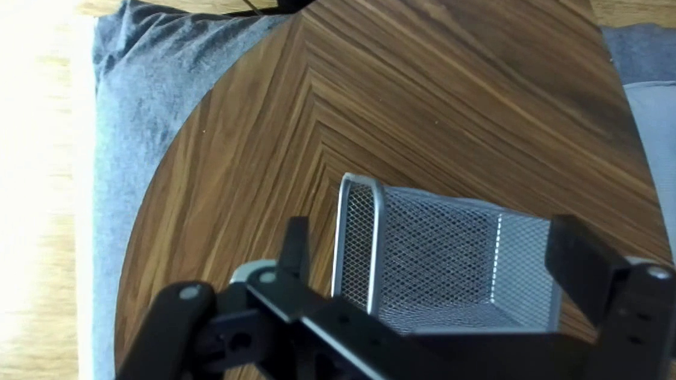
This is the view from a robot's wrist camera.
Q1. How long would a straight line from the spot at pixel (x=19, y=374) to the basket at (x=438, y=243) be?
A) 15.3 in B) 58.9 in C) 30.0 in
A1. B) 58.9 in

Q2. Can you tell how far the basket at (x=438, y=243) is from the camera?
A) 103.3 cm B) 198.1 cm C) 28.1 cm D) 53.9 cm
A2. C) 28.1 cm

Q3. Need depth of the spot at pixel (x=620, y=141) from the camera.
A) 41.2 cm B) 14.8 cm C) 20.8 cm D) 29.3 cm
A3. D) 29.3 cm

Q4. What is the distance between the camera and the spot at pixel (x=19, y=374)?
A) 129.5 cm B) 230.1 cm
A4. A) 129.5 cm

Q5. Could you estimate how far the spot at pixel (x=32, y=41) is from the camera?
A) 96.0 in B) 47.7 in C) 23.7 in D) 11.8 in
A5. B) 47.7 in

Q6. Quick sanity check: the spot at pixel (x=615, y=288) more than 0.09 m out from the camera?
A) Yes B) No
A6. A) Yes

